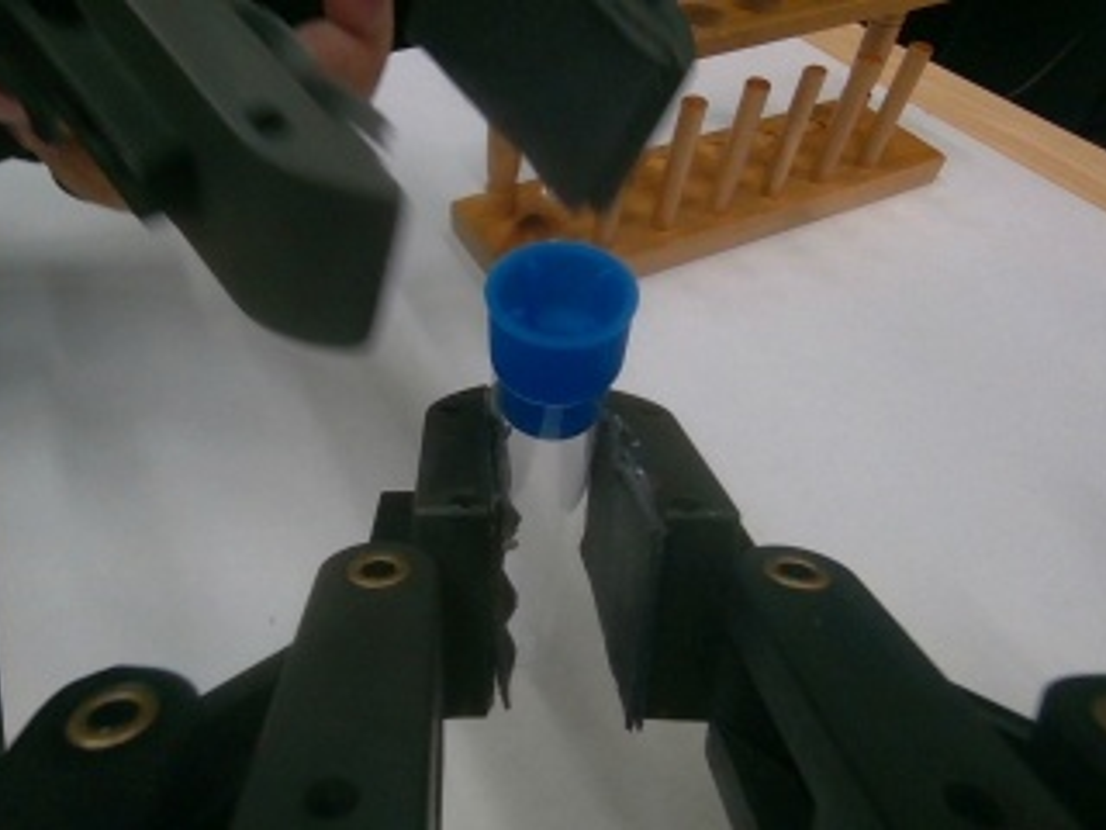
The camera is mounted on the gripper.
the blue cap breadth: 0.012 m
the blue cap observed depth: 0.069 m
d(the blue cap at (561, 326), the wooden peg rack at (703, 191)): 0.305 m
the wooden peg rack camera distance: 0.343 m
